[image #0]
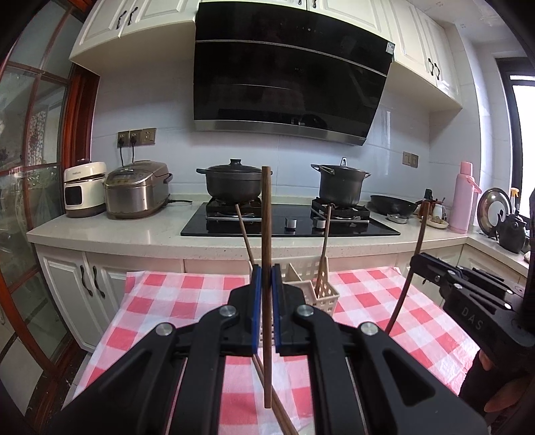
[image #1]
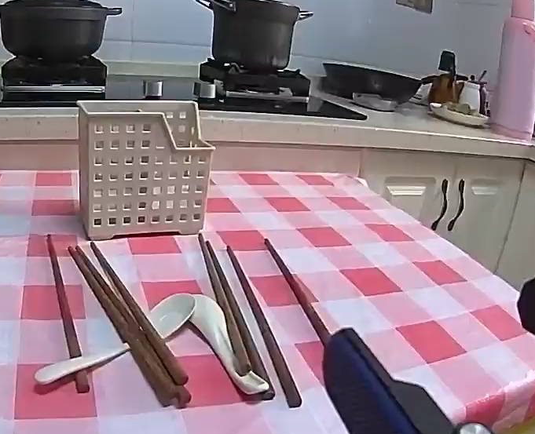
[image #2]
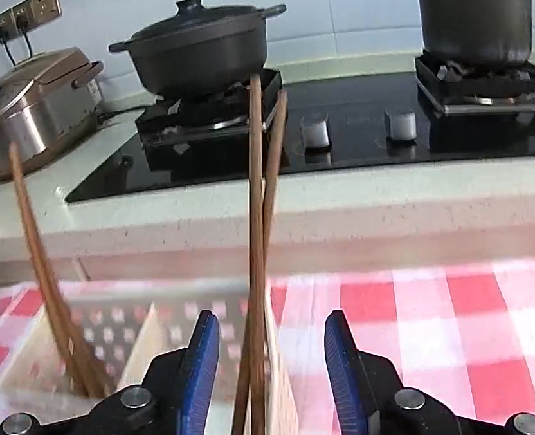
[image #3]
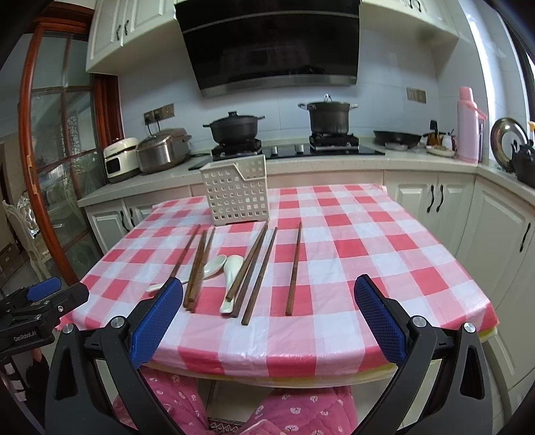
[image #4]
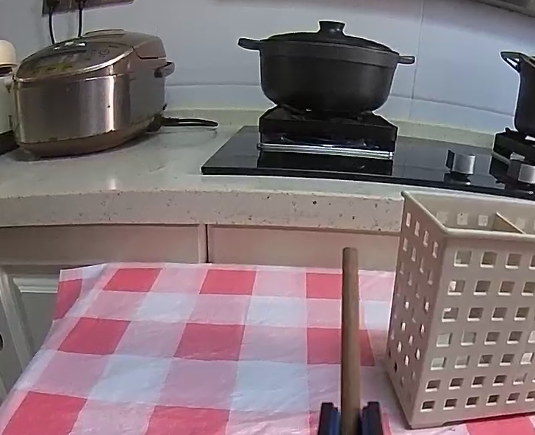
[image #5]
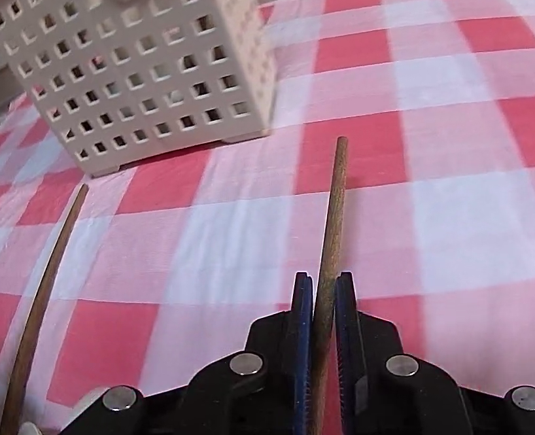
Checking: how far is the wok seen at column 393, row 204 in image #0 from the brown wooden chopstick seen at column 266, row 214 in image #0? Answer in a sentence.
A string stretched from the wok seen at column 393, row 204 in image #0 to the brown wooden chopstick seen at column 266, row 214 in image #0 would measure 1.127 m.

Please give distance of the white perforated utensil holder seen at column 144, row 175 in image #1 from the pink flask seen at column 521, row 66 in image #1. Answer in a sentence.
The white perforated utensil holder seen at column 144, row 175 in image #1 and the pink flask seen at column 521, row 66 in image #1 sit about 1.121 m from each other.

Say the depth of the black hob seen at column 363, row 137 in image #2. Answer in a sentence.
The black hob seen at column 363, row 137 in image #2 is at a depth of 0.484 m.

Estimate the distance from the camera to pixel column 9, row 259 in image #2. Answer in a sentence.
The distance from the camera to pixel column 9, row 259 in image #2 comes out to 0.490 m.

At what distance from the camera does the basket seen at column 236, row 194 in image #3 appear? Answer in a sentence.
The depth at the basket seen at column 236, row 194 in image #3 is 0.472 m.

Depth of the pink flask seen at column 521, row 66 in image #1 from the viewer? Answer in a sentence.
The image puts the pink flask seen at column 521, row 66 in image #1 at a depth of 1.159 m.

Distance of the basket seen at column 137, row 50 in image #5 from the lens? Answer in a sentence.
The depth of the basket seen at column 137, row 50 in image #5 is 0.194 m.

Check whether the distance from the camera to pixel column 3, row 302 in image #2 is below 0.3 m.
No

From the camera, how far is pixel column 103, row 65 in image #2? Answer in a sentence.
Pixel column 103, row 65 in image #2 is at a depth of 0.859 m.

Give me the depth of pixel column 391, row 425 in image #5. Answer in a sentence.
Looking through the camera, pixel column 391, row 425 in image #5 is about 0.067 m away.

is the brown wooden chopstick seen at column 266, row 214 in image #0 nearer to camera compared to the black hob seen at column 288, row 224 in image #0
Yes

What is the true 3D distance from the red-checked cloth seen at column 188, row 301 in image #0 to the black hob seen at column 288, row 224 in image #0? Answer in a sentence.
A straight line from the red-checked cloth seen at column 188, row 301 in image #0 to the black hob seen at column 288, row 224 in image #0 would be 0.388 m long.

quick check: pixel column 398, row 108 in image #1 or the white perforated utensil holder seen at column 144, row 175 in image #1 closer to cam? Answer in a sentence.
Comparing pixel column 398, row 108 in image #1 with the white perforated utensil holder seen at column 144, row 175 in image #1, the nearer to the camera is the white perforated utensil holder seen at column 144, row 175 in image #1.

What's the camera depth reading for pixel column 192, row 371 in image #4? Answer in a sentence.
The camera is separated from pixel column 192, row 371 in image #4 by 0.345 m.

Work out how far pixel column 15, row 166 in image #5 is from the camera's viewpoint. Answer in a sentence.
The depth of pixel column 15, row 166 in image #5 is 0.354 m.

